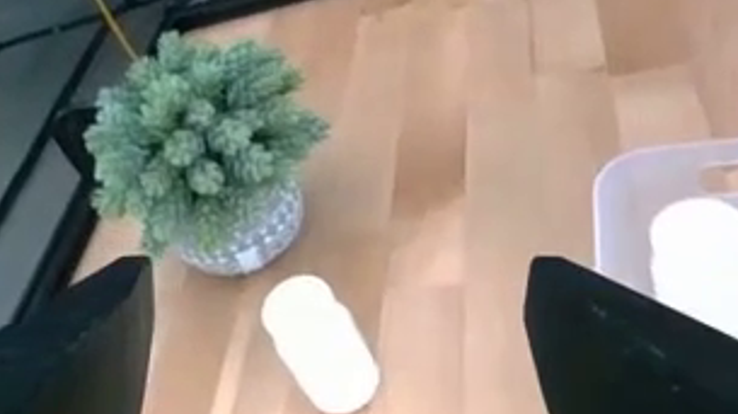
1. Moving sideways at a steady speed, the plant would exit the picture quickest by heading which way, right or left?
left
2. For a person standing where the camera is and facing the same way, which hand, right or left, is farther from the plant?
right
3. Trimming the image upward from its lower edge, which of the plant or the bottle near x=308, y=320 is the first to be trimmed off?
the bottle
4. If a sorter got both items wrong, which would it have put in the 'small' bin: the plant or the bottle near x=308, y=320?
the plant
